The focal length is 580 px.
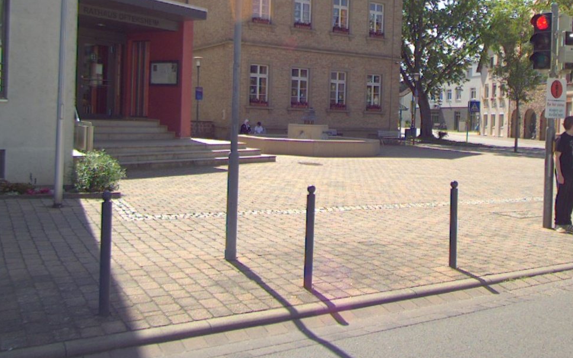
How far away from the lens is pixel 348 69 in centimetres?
3318

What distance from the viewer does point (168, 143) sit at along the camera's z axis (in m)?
15.1

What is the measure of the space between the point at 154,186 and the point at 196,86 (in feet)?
62.9

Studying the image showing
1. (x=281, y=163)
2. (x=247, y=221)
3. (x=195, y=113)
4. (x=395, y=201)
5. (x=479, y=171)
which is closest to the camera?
(x=247, y=221)

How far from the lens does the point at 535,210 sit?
994cm

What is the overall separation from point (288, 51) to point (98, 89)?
13.3m

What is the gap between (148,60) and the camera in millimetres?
18114

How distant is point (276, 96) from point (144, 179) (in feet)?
65.5

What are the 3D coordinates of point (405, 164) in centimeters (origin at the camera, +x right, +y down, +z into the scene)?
(370, -45, 1795)

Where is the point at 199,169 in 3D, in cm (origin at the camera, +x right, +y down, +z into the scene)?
(-200, -22, 1365)

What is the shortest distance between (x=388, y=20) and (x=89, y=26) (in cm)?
2072

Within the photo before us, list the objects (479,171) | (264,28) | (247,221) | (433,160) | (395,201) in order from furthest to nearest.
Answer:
(264,28) > (433,160) > (479,171) > (395,201) > (247,221)

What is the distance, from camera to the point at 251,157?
54.8ft

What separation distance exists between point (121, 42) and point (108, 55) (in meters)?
0.73

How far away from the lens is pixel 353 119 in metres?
33.7

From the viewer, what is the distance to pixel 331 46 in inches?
1274

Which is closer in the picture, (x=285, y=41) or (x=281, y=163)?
(x=281, y=163)

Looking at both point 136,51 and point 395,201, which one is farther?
point 136,51

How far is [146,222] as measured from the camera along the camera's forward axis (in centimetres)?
770

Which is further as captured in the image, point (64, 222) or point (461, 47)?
point (461, 47)

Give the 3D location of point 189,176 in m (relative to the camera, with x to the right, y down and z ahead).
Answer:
(-2.04, -0.08, 12.52)

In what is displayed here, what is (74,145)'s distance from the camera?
12.2 metres

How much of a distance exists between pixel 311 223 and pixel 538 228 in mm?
3242
